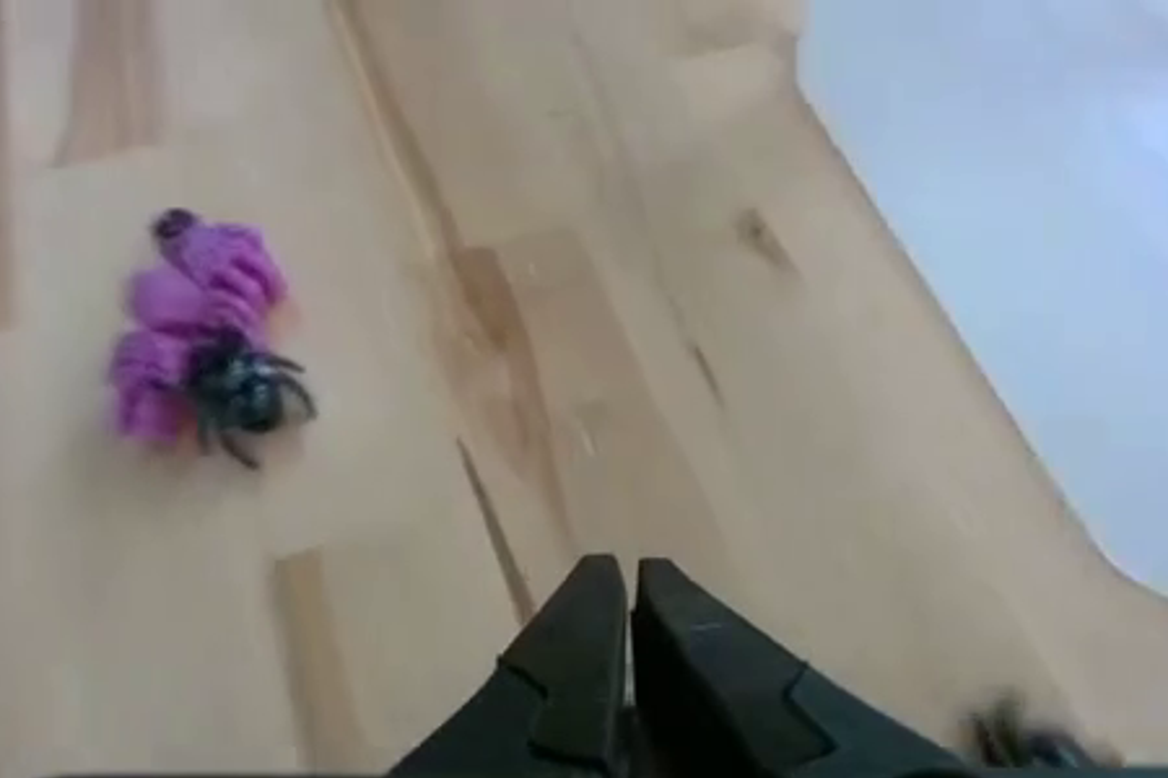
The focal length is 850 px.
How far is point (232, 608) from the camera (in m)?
0.160
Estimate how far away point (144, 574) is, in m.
0.163
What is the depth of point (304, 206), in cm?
21.1
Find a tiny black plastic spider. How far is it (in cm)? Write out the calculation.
Position in the image: (245, 392)
Opposite edges: (187, 373), (281, 423)
Apparent size = √((281 - 187)² + (423 - 373)²) = 106 px
Real size ≈ 2.1 cm
Depth = focal length × real size / apparent size = 850 × 2.1 / 106 = 16.8 cm
